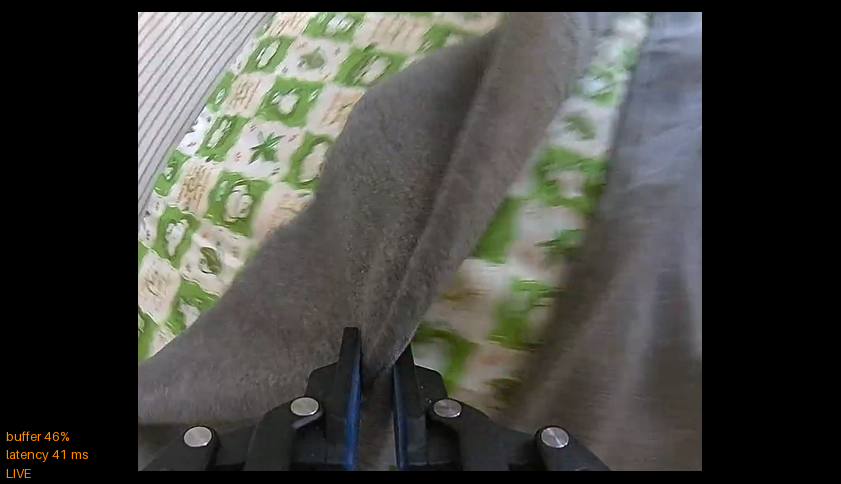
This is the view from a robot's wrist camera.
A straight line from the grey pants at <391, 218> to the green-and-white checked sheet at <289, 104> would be 0.136 meters long.
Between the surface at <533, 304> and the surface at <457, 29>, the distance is 0.192 meters.
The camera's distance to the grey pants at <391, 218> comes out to 0.132 meters.
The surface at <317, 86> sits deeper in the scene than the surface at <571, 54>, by 0.067 meters.
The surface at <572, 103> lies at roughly 0.165 meters from the camera.
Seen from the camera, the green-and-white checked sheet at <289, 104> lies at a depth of 0.209 meters.
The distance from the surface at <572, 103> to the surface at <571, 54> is 0.029 meters.
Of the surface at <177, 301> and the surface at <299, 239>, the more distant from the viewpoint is the surface at <177, 301>.
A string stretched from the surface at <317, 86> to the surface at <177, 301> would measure 0.183 meters.
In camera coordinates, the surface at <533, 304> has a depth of 0.159 meters.
